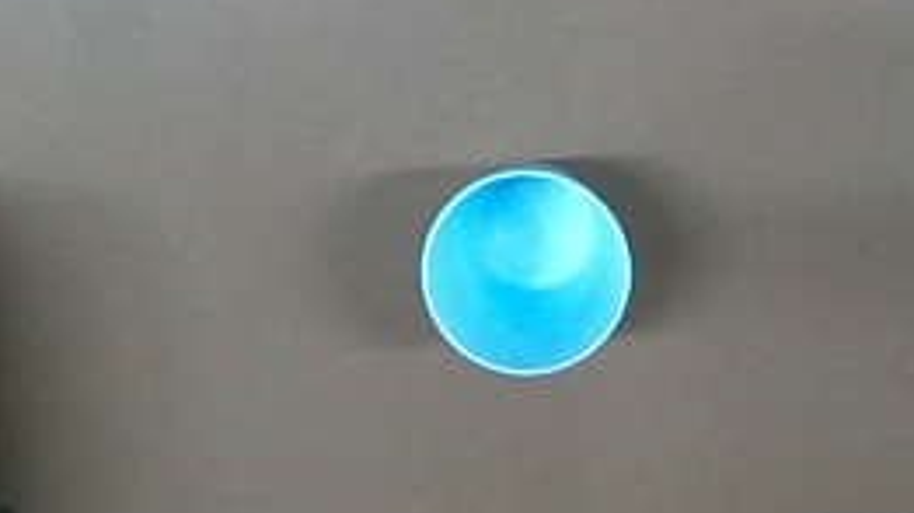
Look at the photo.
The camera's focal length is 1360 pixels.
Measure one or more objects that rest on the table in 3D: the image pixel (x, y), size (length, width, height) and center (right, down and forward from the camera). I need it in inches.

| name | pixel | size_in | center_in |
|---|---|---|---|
| blue cup | [525, 270] | [3.2, 2.7, 2.5] | [1.1, 0.2, 21.8] |

